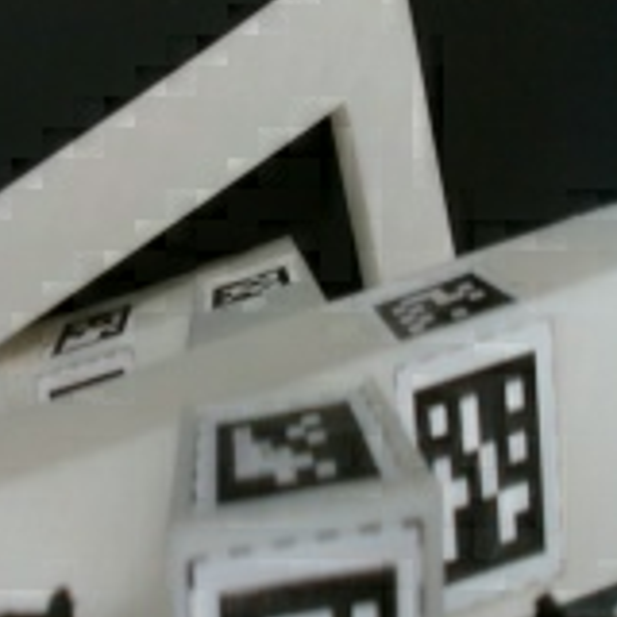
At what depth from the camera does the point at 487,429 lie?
0.10m

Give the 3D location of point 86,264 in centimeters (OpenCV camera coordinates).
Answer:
(-5.9, -0.7, 15.8)

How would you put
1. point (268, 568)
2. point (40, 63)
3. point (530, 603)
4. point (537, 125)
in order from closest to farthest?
point (268, 568)
point (530, 603)
point (40, 63)
point (537, 125)

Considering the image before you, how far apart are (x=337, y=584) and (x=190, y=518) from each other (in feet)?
0.06

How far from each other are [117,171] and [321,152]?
2.59 inches

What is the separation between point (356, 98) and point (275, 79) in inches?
0.85

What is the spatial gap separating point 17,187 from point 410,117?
104 millimetres

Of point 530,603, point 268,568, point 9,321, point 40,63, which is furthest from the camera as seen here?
point 40,63

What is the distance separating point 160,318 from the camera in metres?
0.17

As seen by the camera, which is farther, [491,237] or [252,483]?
[491,237]

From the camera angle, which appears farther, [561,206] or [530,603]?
[561,206]

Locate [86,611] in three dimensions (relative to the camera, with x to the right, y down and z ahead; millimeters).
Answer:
(-37, 28, 98)

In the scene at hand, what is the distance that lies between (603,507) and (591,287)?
22 mm

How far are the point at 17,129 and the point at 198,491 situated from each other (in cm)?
13.7

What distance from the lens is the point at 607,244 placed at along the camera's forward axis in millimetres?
114

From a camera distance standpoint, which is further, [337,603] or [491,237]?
[491,237]

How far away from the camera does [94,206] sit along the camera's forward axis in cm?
15.7

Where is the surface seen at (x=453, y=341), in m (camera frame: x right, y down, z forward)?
(0.024, 0.003, 0.102)

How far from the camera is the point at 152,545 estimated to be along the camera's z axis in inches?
3.88

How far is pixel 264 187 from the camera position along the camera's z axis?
0.19 metres

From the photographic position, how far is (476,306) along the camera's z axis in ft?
0.35

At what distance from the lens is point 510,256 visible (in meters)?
0.12

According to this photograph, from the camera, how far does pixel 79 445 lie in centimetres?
10.1
